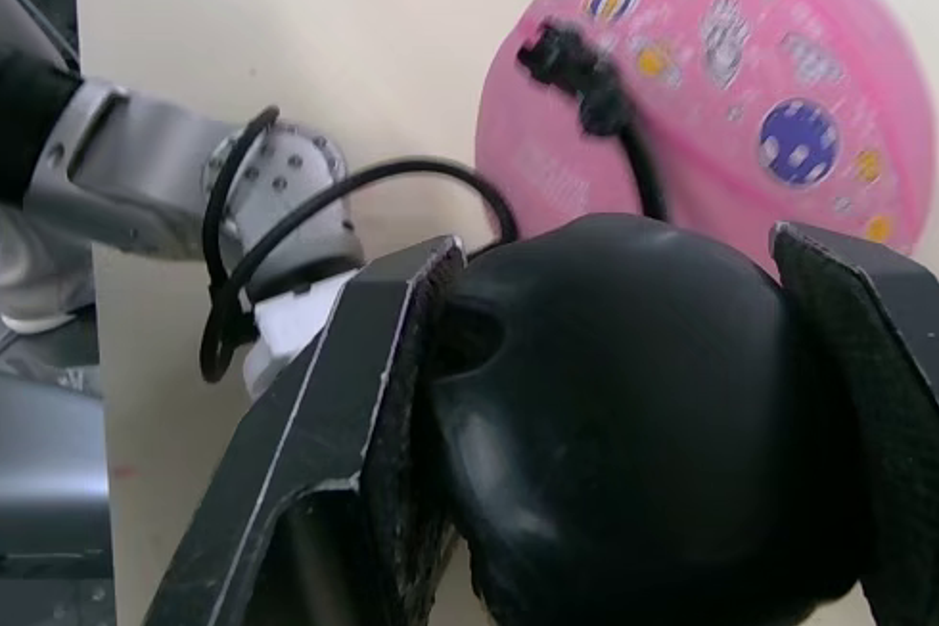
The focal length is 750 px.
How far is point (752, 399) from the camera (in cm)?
7.0
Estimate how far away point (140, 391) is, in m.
0.318
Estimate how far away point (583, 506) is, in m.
0.064
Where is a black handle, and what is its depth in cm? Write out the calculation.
Pixel: (644, 435)
Edges: (452, 514), (830, 389)
Span in pixels = √((830 - 452)² + (514 - 389)²) = 398 px
Real span ≈ 3.9 cm
Depth = focal length × real span / span in pixels = 750 × 3.9 / 398 = 7.3 cm
